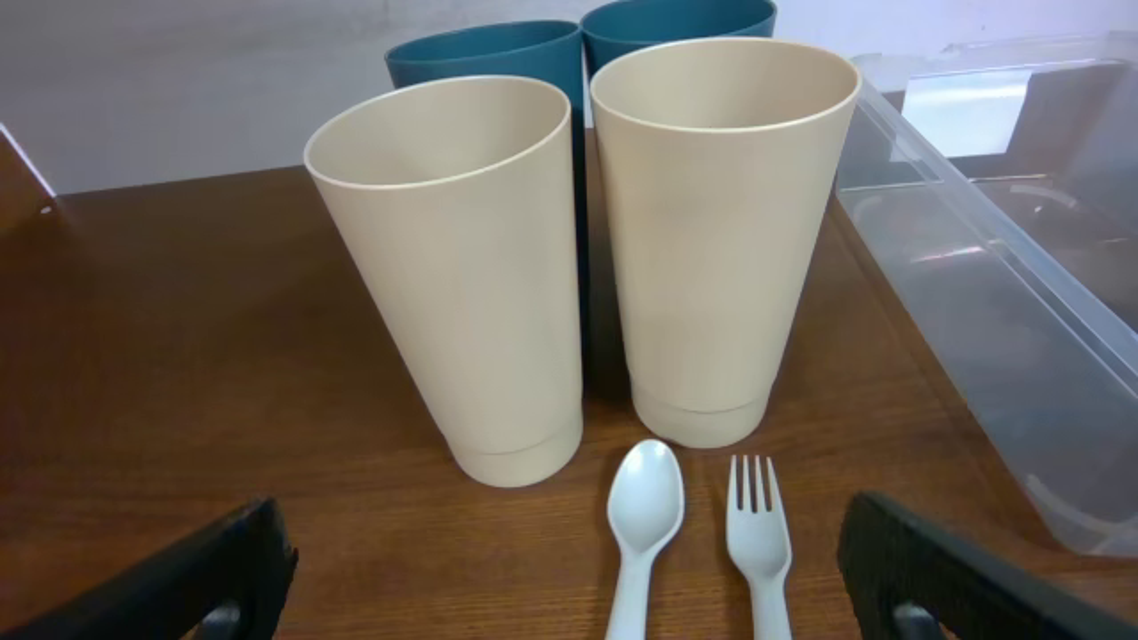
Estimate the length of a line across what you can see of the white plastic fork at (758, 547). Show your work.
Physical size ≈ 2.5 cm
Endpoints: (728, 547), (790, 547)
Size in pixels = 790 - 728 = 62 px
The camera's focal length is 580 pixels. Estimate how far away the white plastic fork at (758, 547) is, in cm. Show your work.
Depth = focal length × physical size / size in pixels = 580 × 2.5 / 62 = 23.4 cm
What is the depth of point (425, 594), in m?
0.242
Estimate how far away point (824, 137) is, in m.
0.177
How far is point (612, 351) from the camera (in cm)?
34.3
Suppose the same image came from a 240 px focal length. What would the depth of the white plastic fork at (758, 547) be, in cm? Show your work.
Depth = focal length × physical size / size in pixels = 240 × 2.5 / 62 = 9.7 cm
